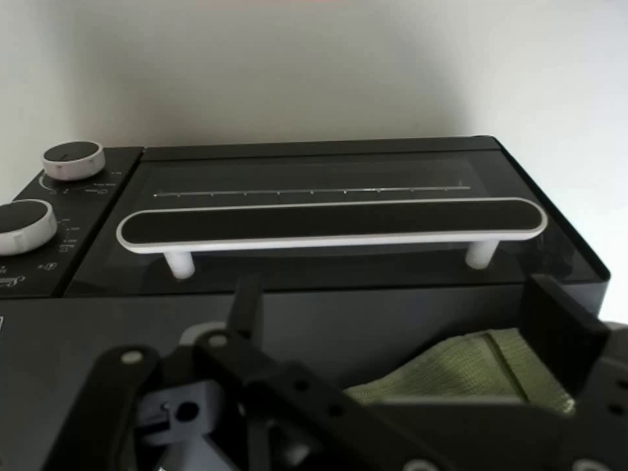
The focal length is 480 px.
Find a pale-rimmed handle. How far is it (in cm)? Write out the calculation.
Position in the image: (334, 222)
Edges: (120, 244), (544, 230)
Apparent span = √((544 − 120)² + (244 − 230)²) = 424 px
Physical span ≈ 19.8 cm
Distance = focal length × physical span / apparent span = 480 × 19.8 / 424 = 22.4 cm
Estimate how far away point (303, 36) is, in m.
0.378
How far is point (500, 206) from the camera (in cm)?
23.4
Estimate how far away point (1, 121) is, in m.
0.408
